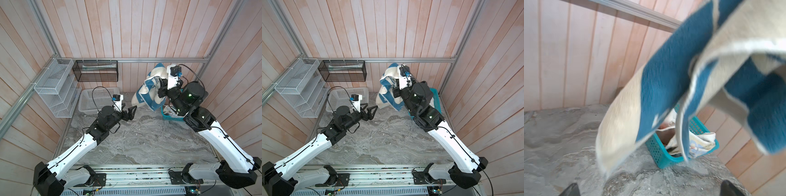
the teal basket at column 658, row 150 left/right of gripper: right
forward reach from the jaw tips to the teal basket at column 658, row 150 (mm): 317
